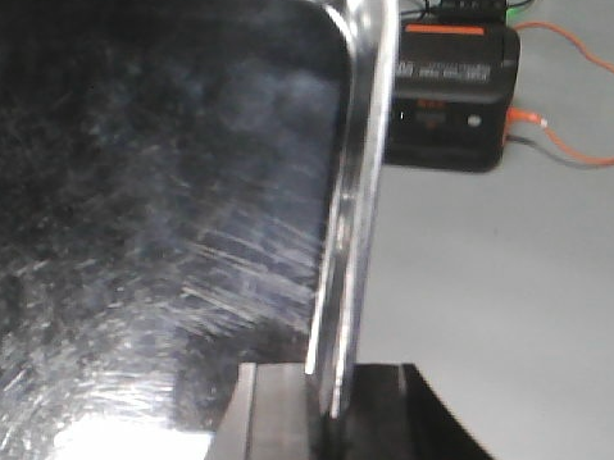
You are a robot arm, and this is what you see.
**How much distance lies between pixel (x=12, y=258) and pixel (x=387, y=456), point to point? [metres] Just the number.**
0.103

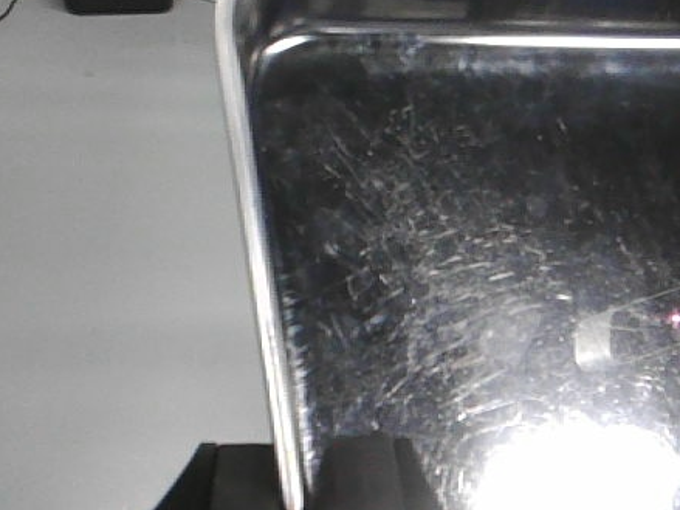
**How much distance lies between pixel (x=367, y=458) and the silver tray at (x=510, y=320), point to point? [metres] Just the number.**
0.071

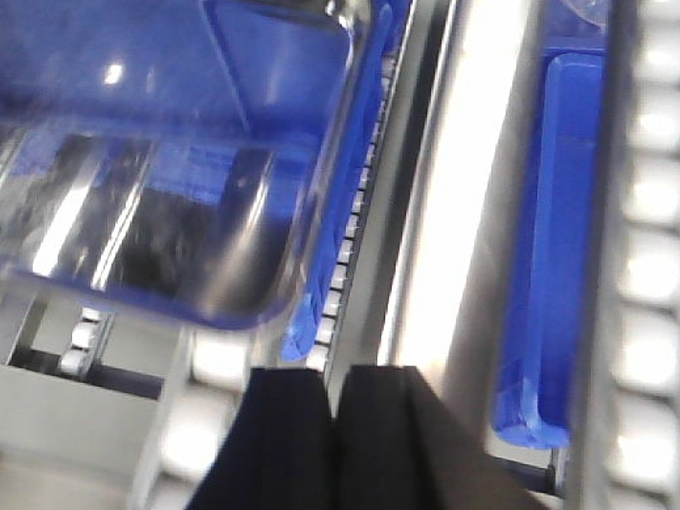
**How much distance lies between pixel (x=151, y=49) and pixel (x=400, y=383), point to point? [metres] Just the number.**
0.304

